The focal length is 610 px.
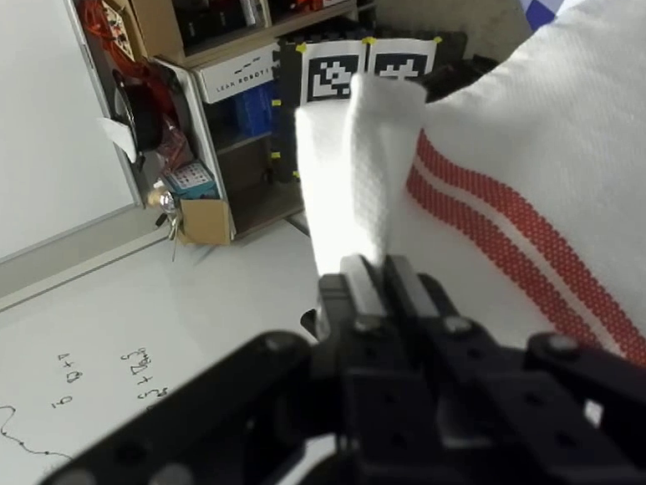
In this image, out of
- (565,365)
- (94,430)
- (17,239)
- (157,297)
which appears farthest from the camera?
(17,239)

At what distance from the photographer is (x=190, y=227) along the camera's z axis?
2.272 metres

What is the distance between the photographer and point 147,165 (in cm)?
238.2

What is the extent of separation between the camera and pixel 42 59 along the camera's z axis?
2210mm

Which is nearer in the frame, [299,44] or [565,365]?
[565,365]

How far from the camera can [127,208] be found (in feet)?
8.599

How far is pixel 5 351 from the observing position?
2136mm

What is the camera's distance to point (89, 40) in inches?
88.90

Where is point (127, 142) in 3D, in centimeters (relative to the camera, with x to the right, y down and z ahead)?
(-74.0, -37.8, 224.9)

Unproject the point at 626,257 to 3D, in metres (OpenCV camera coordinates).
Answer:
(0.094, 0.005, 0.202)

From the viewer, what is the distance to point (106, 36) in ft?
7.184

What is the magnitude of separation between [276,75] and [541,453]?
205.8 centimetres

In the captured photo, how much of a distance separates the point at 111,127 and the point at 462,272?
7.734 ft

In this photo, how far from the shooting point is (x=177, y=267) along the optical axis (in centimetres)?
232.6

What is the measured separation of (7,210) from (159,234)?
0.617 meters

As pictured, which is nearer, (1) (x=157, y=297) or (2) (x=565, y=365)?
(2) (x=565, y=365)

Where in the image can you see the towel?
(610, 136)

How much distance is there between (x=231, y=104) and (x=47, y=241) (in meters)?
1.037
